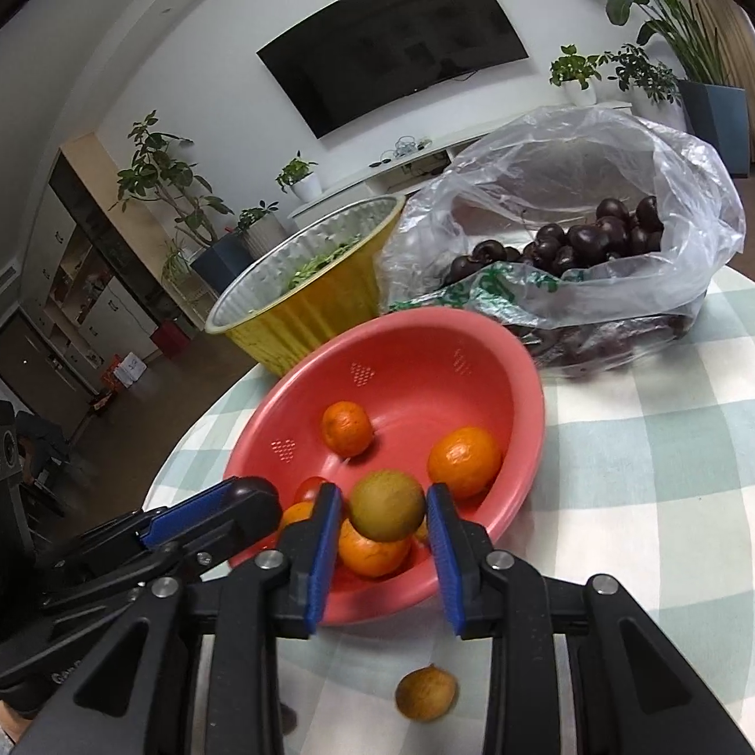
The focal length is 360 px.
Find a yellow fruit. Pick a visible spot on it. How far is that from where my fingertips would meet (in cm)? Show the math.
Where the fingertips would meet: at (385, 501), depth ≈ 12.9 cm
Yellow fruit: at (385, 502), depth ≈ 11.5 cm
Ahead = object depth - fingertip depth = 11.5 - 12.9 = -1.4 cm
Right of the fingertips ≈ 0.0 cm
Down from the fingertips ≈ -0.4 cm
Straight-line distance = √(ahead² + right² + down²) = √((-1.4)² + 0.0² + (-0.4)²) = 1.5 cm
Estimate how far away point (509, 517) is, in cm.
11.7
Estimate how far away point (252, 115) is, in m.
1.615
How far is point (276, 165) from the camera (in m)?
1.897
